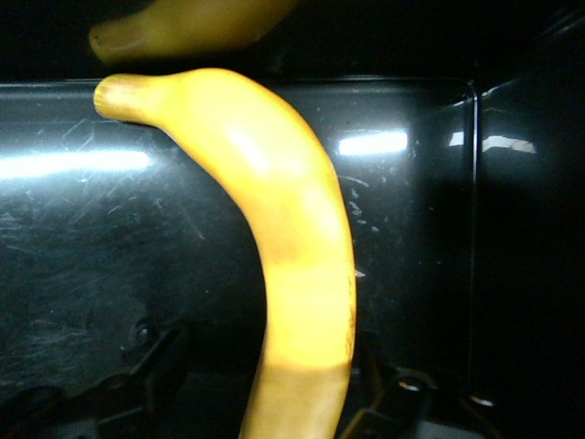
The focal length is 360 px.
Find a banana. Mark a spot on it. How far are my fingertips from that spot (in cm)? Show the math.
Where the fingertips would meet: pixel (273, 357), depth ≈ 16.4 cm
Banana: pixel (293, 265), depth ≈ 11.5 cm
Forward = object depth - fingertip depth = 11.5 - 16.4 = -4.9 cm
Right of the fingertips ≈ 1.0 cm
Down from the fingertips ≈ -4.9 cm
Straight-line distance = √(forward² + right² + down²) = √((-4.9)² + 1.0² + (-4.9)²) = 7.0 cm
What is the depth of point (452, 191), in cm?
15.6
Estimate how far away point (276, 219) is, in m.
0.12
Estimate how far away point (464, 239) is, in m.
0.16
